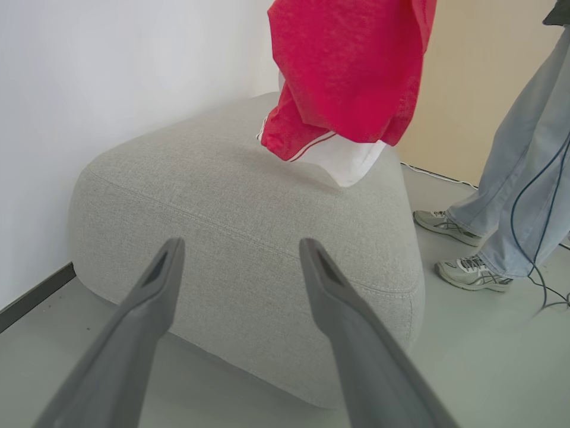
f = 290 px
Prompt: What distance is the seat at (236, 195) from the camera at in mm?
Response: 390mm

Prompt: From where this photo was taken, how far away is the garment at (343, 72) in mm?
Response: 301mm

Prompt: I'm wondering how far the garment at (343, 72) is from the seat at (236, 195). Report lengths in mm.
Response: 195mm

